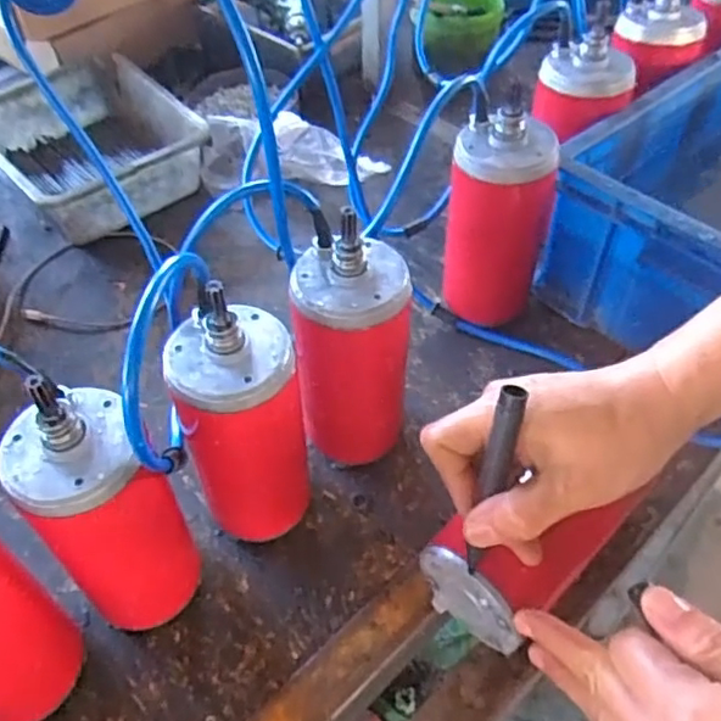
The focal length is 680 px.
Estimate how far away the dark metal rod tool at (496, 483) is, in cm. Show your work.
Edge pixels: (514, 385), (473, 572)
Actual size across the view ~ 10.2 cm
Size in the image = sqrt((514 - 473)**2 + (572 - 385)**2) = 191 px
Distance from the camera = focal length * actual size / size in the image = 680 * 10.2 / 191 = 36.3 cm
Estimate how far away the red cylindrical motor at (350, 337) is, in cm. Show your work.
Edge pixels: (350, 207), (350, 466)
Actual size across the view ~ 17.9 cm
Size in the image = 466 - 207 = 259 px
Distance from the camera = focal length * actual size / size in the image = 680 * 17.9 / 259 = 47.0 cm
